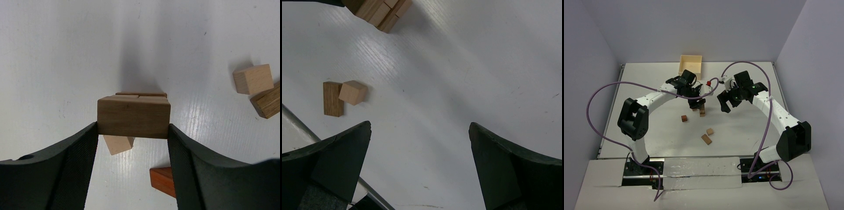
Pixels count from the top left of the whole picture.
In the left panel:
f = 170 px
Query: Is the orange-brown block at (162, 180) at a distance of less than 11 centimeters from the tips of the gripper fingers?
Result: no
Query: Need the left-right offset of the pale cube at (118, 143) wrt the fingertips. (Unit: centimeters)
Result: left by 2.2 centimeters
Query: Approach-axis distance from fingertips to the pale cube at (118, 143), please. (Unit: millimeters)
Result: about 22 millimeters
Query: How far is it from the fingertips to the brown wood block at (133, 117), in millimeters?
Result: about 13 millimeters
